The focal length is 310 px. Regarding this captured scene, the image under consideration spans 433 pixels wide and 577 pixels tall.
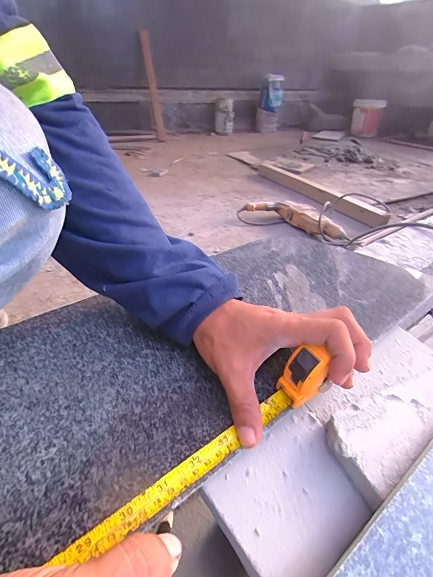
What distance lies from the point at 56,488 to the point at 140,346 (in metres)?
0.123

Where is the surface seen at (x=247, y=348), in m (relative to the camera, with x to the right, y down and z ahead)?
(0.024, 0.047, 0.242)

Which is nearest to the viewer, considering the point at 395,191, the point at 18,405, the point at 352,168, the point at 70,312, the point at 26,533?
the point at 26,533

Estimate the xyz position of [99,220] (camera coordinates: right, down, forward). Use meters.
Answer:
(-0.096, -0.056, 0.256)

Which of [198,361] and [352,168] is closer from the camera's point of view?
[198,361]

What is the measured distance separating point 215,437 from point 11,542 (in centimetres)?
13.2

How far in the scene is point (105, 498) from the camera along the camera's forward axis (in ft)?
0.642

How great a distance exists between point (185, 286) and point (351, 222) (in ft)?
4.011

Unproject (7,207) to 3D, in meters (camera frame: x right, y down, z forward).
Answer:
(-0.117, -0.045, 0.174)

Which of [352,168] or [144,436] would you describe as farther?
[352,168]

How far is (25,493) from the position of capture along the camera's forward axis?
0.637 feet

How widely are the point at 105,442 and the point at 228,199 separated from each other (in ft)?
4.276

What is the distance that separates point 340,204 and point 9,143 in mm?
1368

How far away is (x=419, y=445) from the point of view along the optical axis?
0.241m

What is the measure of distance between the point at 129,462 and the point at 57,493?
45 millimetres

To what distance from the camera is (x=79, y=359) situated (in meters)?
0.276

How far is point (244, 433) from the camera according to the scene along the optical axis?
0.746ft

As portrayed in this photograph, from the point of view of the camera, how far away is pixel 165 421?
24.0cm

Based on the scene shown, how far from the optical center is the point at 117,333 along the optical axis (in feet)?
0.997

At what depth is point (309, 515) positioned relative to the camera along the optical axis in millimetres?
216

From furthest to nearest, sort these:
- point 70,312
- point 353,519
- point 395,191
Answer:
point 395,191
point 70,312
point 353,519

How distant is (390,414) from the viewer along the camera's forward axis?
0.850 feet

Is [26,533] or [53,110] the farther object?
[53,110]
